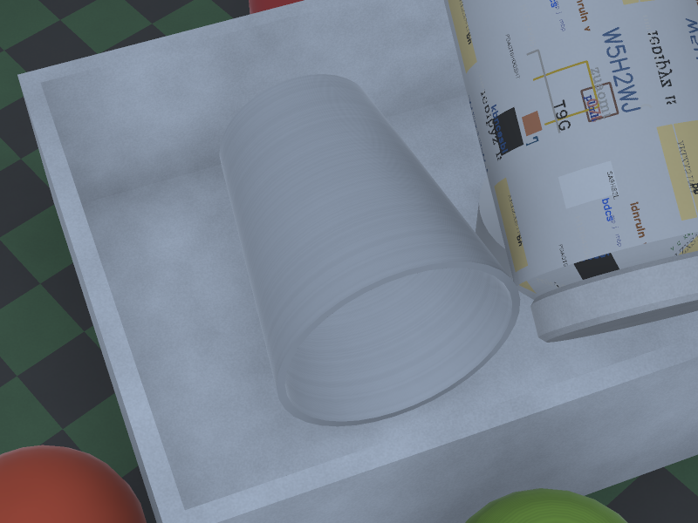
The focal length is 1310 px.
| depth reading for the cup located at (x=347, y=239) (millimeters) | 425 |
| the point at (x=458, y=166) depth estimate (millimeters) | 556 |
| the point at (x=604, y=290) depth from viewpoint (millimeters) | 409 |
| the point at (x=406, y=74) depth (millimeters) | 556 |
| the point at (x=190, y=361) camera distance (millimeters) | 497 |
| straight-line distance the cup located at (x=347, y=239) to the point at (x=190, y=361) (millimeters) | 104 |
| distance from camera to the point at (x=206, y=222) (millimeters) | 538 |
